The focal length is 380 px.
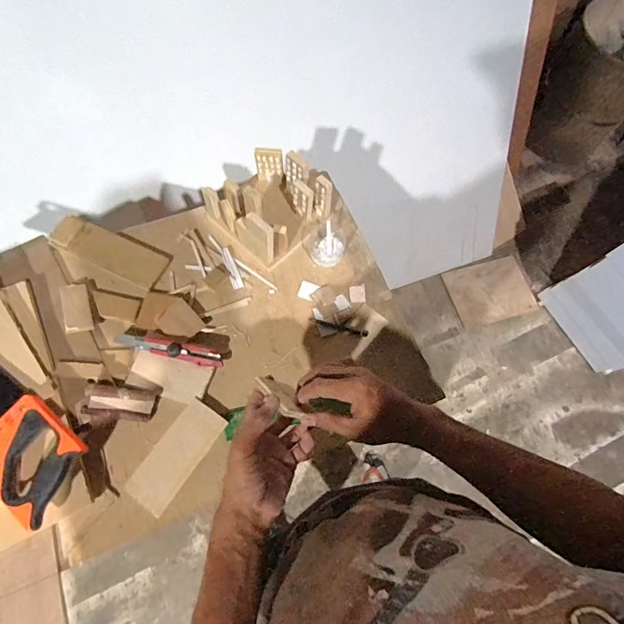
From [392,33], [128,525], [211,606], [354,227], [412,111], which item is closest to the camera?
[211,606]

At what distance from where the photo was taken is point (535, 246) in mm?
1735

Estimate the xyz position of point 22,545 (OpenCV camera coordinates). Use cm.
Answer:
(-40.0, 32.2, 53.0)

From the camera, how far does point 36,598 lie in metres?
0.518

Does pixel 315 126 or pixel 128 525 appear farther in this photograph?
pixel 315 126

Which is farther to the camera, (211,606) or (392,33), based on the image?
(392,33)

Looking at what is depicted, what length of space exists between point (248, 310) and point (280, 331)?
70mm

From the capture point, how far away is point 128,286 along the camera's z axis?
690 millimetres

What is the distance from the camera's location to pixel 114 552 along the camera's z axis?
3.809ft

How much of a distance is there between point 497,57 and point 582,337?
1.031 m

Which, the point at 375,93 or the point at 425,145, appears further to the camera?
the point at 425,145

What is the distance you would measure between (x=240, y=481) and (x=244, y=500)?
0.018 meters

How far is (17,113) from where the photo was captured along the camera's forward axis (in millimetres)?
864

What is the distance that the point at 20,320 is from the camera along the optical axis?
2.022 feet

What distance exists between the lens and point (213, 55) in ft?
3.249

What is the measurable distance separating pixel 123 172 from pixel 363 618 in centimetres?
107.8

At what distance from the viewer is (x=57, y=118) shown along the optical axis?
0.894 m

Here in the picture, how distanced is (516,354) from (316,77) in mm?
1224

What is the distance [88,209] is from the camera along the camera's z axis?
1.004 meters

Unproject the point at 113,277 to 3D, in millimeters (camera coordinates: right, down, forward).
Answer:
(-361, -63, 697)

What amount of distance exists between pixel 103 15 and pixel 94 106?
194 mm

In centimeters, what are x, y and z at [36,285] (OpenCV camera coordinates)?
(-48.2, -4.7, 67.0)

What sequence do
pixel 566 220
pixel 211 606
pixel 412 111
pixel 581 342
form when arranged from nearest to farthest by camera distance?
pixel 211 606 < pixel 412 111 < pixel 581 342 < pixel 566 220
